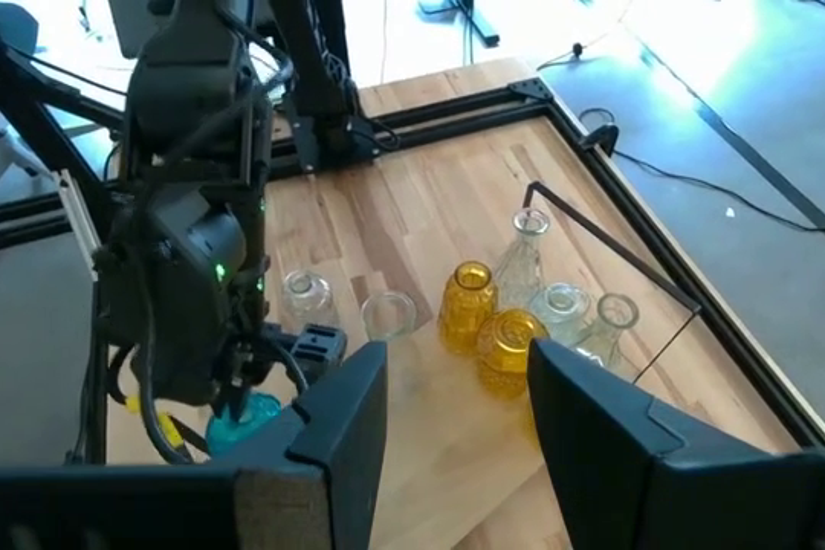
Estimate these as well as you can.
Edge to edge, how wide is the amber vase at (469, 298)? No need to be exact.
approx. 5 centimetres
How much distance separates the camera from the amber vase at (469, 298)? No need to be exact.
approx. 49 centimetres
